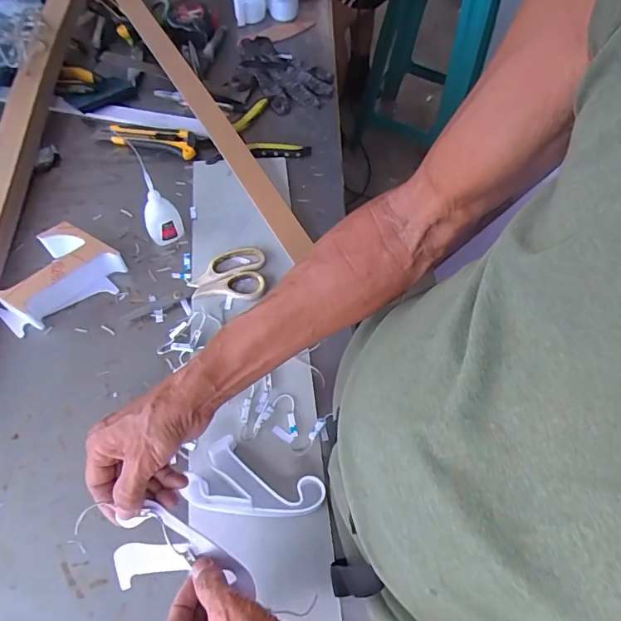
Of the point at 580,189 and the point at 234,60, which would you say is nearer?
the point at 580,189

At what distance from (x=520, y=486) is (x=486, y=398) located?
47 millimetres

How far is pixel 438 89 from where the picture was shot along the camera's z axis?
2.017 metres

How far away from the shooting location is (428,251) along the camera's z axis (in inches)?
15.64

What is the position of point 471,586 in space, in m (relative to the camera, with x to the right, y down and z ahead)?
(0.091, 0.156, 0.260)

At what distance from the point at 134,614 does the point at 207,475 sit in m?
0.133

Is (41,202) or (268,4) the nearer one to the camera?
(41,202)

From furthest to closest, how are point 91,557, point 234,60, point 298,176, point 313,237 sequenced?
point 234,60 → point 298,176 → point 313,237 → point 91,557

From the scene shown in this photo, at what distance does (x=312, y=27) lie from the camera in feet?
2.928

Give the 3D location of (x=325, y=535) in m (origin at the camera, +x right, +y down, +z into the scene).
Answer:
(0.014, 0.220, 0.451)

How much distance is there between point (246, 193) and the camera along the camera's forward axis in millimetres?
659

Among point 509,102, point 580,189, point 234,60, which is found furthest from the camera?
point 234,60

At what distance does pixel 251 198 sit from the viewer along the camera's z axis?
652mm

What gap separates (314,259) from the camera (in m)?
0.396

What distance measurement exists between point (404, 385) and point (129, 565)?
27.8 cm

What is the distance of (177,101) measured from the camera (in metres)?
0.740

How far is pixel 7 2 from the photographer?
83.6cm

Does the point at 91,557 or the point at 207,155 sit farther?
the point at 207,155

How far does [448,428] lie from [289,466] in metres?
0.254

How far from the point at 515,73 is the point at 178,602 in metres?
0.437

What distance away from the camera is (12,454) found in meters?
0.483

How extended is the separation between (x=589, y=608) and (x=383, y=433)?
0.134m

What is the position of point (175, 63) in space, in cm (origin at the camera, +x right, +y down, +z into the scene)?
(-21.4, -39.2, 73.2)
